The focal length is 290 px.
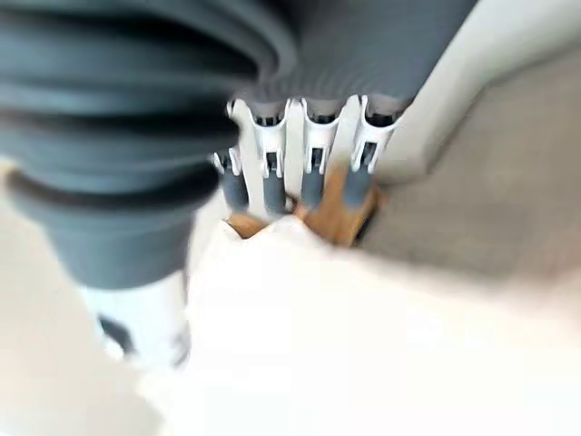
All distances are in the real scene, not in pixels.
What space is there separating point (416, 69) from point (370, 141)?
55 mm

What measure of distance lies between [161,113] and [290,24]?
41mm

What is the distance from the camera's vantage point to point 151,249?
74 mm

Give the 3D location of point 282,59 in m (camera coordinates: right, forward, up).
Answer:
(0.001, 0.062, 0.037)

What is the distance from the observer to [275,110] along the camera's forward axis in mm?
152

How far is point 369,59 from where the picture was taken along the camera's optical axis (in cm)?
6.8

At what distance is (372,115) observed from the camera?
0.109m

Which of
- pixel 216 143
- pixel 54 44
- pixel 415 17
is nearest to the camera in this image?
pixel 54 44

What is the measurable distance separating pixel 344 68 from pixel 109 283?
0.286ft

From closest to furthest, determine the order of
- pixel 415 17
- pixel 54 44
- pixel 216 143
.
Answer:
pixel 54 44
pixel 216 143
pixel 415 17

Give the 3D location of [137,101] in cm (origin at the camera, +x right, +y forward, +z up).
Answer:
(-2.3, 4.8, 2.2)

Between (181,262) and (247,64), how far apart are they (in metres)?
0.059

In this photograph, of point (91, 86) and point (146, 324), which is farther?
point (146, 324)

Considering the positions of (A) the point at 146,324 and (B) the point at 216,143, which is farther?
(A) the point at 146,324

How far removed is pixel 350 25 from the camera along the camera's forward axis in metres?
0.060

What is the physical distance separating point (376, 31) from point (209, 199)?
0.053 meters

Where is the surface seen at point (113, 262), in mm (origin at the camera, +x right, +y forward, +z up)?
(-43, 76, -8)

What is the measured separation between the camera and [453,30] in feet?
0.213

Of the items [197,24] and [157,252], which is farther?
[157,252]

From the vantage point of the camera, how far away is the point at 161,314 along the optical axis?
104 mm

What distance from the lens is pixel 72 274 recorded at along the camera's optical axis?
0.278 ft

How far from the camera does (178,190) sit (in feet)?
0.206

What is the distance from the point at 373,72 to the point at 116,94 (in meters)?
0.059
